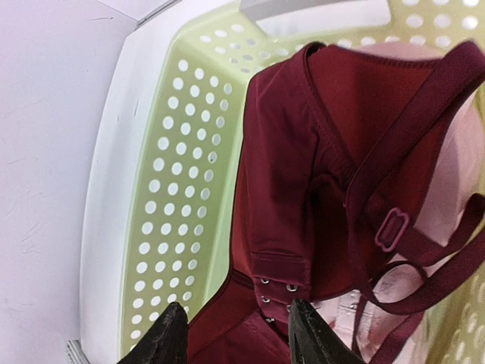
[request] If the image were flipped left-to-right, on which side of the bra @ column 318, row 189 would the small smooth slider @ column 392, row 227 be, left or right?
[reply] left
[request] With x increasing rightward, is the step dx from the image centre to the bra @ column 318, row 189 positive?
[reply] yes
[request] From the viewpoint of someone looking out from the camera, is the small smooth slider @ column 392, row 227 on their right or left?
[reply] right
